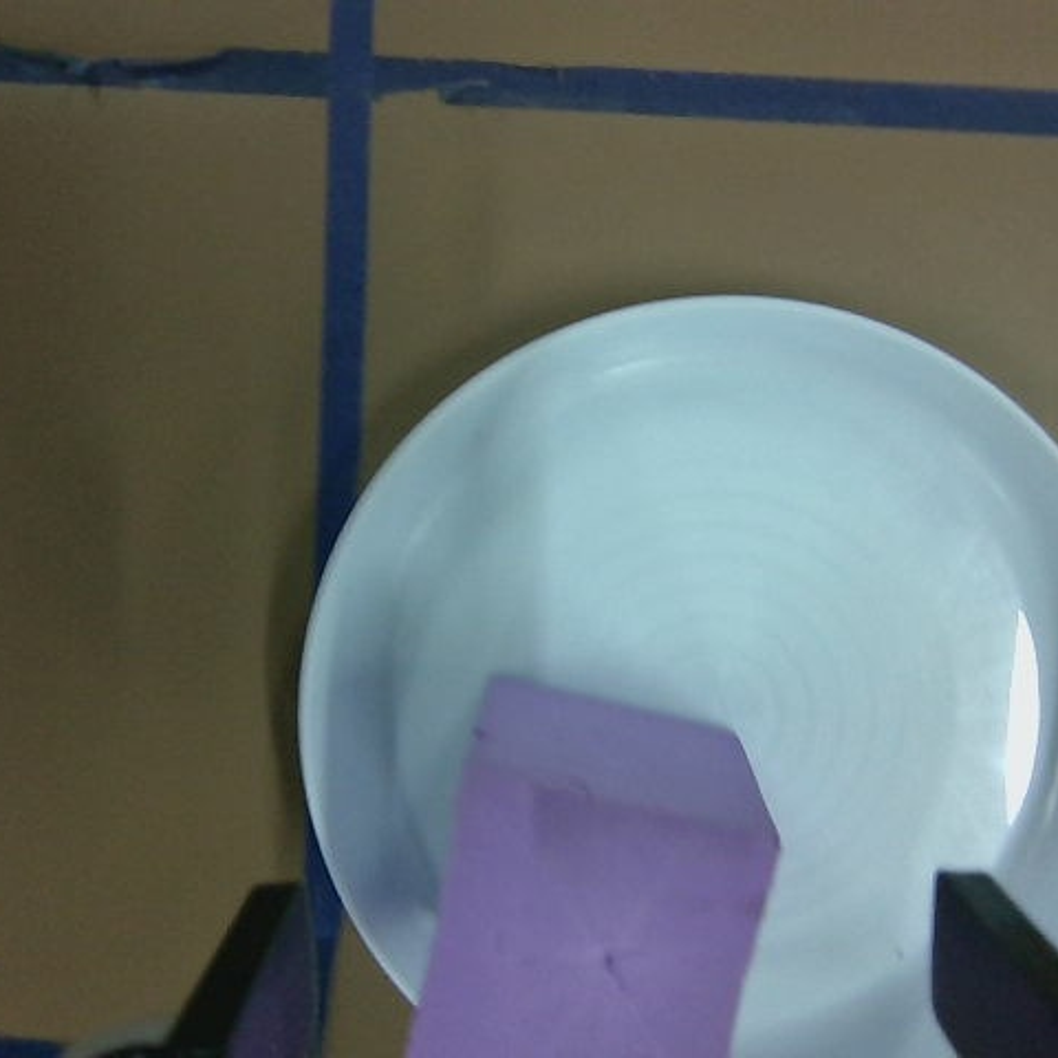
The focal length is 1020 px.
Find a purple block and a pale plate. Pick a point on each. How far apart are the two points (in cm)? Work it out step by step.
Purple block: at (600, 904), depth ≈ 18.1 cm
Pale plate: at (865, 554), depth ≈ 23.4 cm
Gap in the image plane ≈ 8.8 cm
Depth gap = 23.4 - 18.1 = 5.3 cm
Total distance = √(gap in the image plane² + depth gap²) = √(8.8² + 5.3²) = 10.3 cm
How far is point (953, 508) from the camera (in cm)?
23.1
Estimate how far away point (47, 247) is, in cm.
23.8
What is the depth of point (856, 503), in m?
0.233
